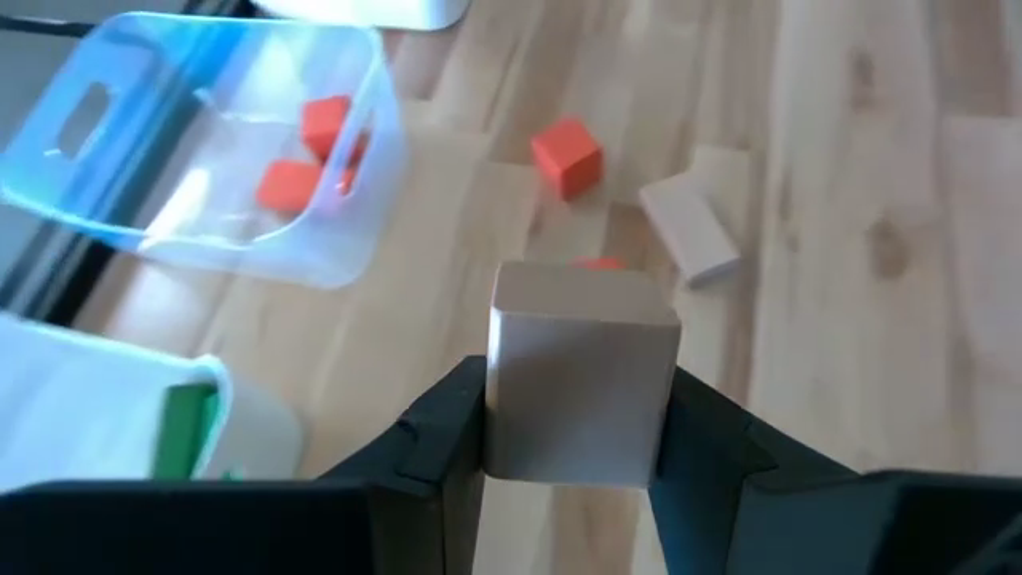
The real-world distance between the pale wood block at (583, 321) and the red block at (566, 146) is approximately 230 mm.
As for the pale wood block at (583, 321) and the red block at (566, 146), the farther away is the red block.
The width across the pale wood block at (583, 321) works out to 29 mm.
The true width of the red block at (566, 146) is 35 mm.
